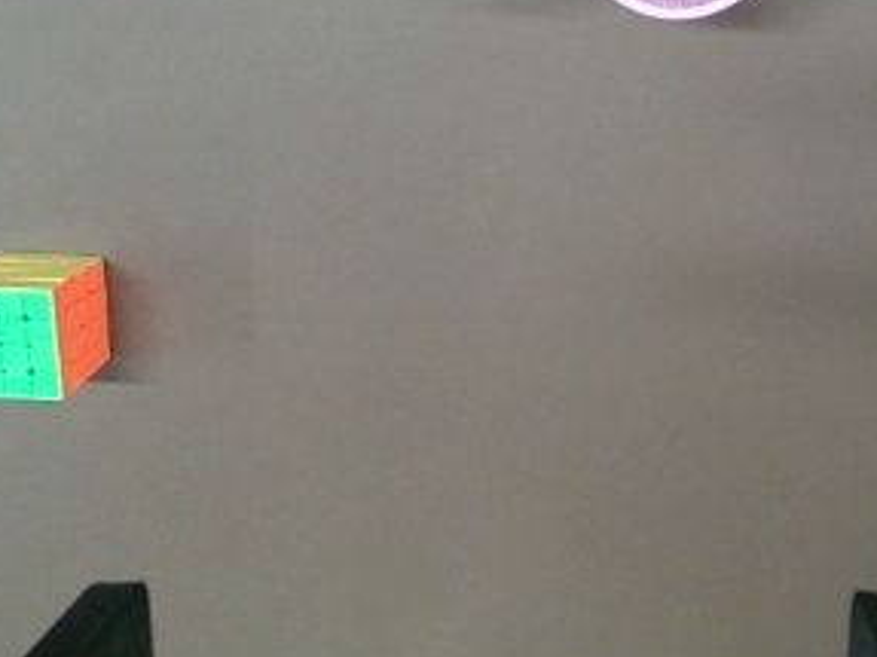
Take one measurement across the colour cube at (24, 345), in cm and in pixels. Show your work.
True span ≈ 7.6 cm
Edges: (24, 255), (24, 398)
Span in the image = 398 - 255 = 143 px
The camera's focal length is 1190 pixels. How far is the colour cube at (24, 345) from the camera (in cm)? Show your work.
Depth = focal length * true span / span in the image = 1190 * 7.6 / 143 = 63.2 cm
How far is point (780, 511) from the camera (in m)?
0.654
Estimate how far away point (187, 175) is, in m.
0.621
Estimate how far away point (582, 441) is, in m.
0.649
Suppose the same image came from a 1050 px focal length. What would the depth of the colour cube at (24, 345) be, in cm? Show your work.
Depth = focal length * true span / span in the image = 1050 * 7.6 / 143 = 55.8 cm
